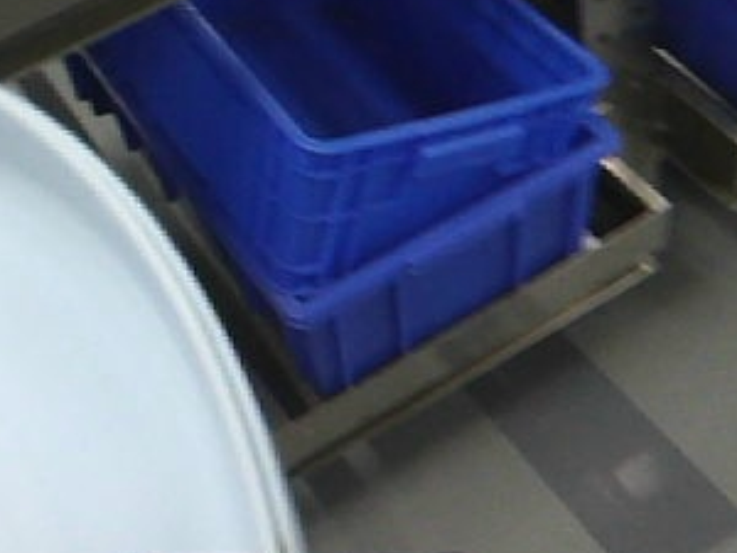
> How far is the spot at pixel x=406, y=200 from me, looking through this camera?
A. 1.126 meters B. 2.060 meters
A
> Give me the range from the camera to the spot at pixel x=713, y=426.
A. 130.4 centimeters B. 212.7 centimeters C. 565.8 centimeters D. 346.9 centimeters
A
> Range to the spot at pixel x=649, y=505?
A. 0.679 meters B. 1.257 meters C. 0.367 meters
B
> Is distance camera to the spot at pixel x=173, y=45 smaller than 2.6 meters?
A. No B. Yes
B
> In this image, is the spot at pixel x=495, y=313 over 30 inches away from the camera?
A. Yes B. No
A
